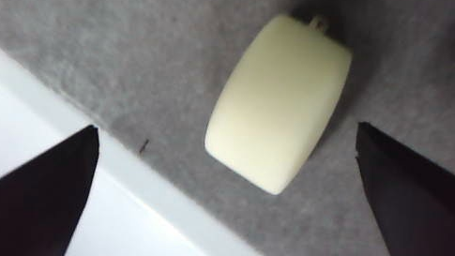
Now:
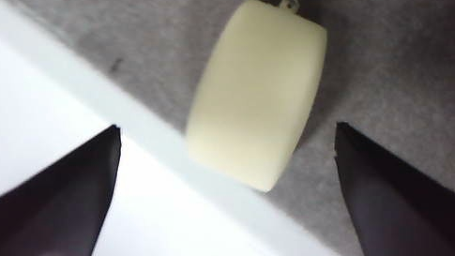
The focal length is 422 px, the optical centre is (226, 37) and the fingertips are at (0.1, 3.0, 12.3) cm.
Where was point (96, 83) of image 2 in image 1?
[126, 161]
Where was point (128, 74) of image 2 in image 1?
[155, 154]
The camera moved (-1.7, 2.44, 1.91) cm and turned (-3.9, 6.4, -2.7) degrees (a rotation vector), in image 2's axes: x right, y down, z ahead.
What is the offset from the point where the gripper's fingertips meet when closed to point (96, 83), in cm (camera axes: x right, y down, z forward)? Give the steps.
Match in image 1: (126, 161)
Lens distortion: small
Corrected for the turn = (126, 161) rotated by (3.9, -6.4, 2.7) degrees = (72, 128)
Parallax in y = 128 - 83 = 45 px
Pixels from centre = 128 - 37 = 91 px
Depth = (focal length × move down - pixels from centre × move ahead) / parallax = (422 × 2.44 - 91 × 1.91) / 45 = (1029.68 - 173.81) / 45 = 855.87 / 45 = 19.0 cm
Right of the camera = (x - centre x) × depth / focal length = (96 - 226) × 19.0 / 422 = -5.9 cm
Down from the camera = (y - centre y) × depth / focal length = (83 - 37) × 19.0 / 422 = 2.1 cm
From the fingertips = (right, down, depth) - fingertips = (-5.9, 2.1, 19.0) - (0.1, 3.0, 12.3) = (-6.0, -0.9, 6.7) cm
Is that point where the fingertips would close? no
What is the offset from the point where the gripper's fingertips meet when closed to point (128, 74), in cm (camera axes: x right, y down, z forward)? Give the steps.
Match in image 1: (155, 154)
Lens distortion: small
Corrected for the turn = (155, 154) rotated by (3.9, -6.4, 2.7) degrees = (102, 122)
Parallax in y = 122 - 74 = 48 px
Pixels from centre = 122 - 37 = 85 px
Depth = (focal length × move down - pixels from centre × move ahead) / parallax = (422 × 2.44 - 85 × 1.91) / 48 = (1029.68 - 162.35) / 48 = 867.33 / 48 = 18.1 cm
Right of the camera = (x - centre x) × depth / focal length = (128 - 226) × 18.1 / 422 = -4.2 cm
Down from the camera = (y - centre y) × depth / focal length = (74 - 37) × 18.1 / 422 = 1.6 cm
From the fingertips = (right, down, depth) - fingertips = (-4.2, 1.6, 18.1) - (0.1, 3.0, 12.3) = (-4.3, -1.4, 5.8) cm
Is that point where the fingertips would close? no
